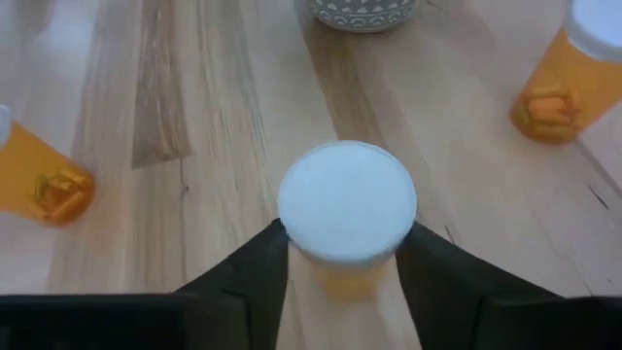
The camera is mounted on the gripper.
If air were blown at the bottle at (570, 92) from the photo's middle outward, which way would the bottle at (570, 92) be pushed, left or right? right
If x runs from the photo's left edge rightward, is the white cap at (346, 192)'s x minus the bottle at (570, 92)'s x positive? no
